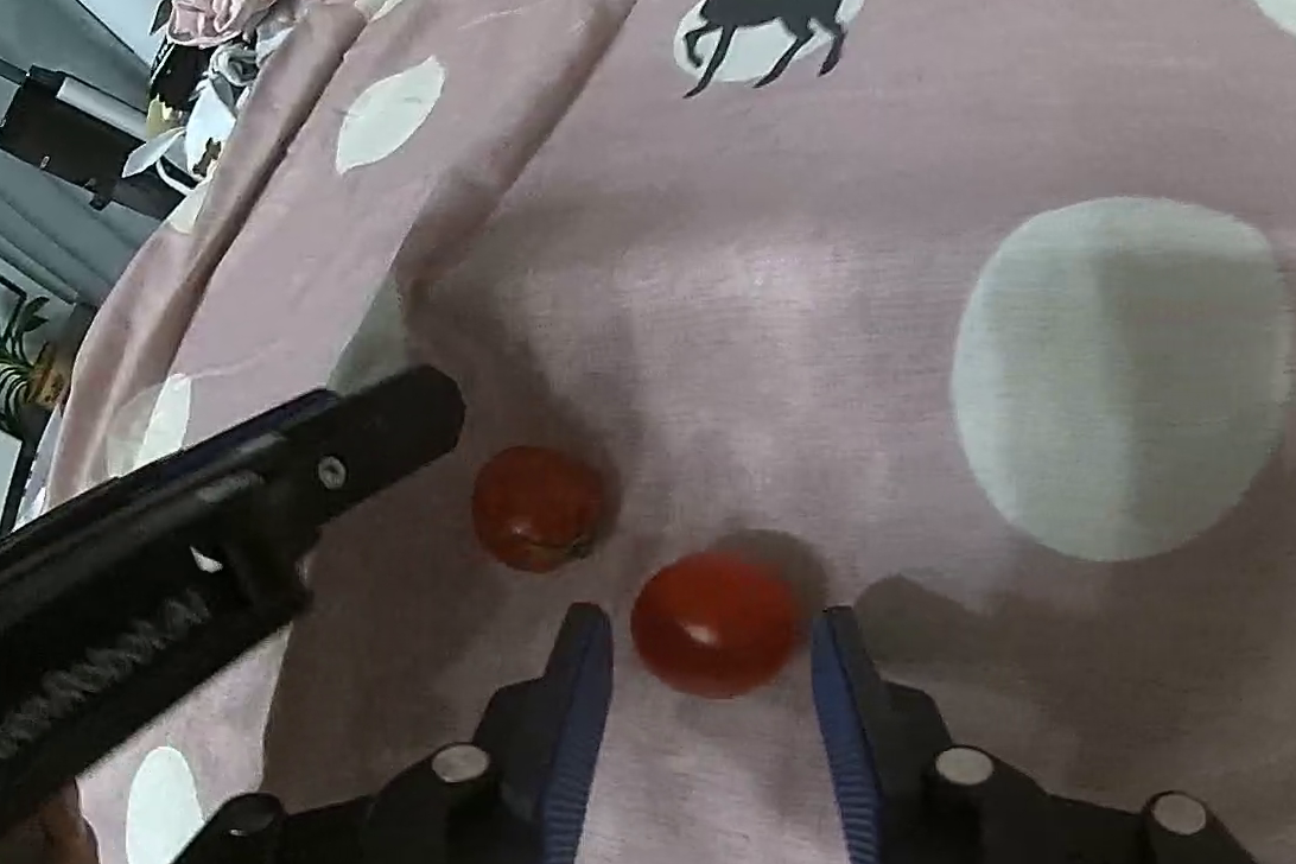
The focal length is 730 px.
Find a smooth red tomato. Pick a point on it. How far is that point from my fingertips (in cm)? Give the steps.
Where the fingertips would meet: at (727, 645), depth ~ 12.9 cm
Smooth red tomato: at (713, 626), depth ~ 11.6 cm
Ahead = object depth - fingertip depth = 11.6 - 12.9 = -1.3 cm
Right of the fingertips ~ -0.2 cm
Down from the fingertips ~ -0.7 cm
Distance = sqrt(ahead**2 + right**2 + down**2) = sqrt((-1.3)**2 + (-0.2)**2 + (-0.7)**2) = 1.5 cm
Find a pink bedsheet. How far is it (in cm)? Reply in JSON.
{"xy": [954, 166], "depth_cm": 16.0}
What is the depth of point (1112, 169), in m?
0.14
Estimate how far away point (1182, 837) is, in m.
0.06
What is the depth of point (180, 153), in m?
0.47
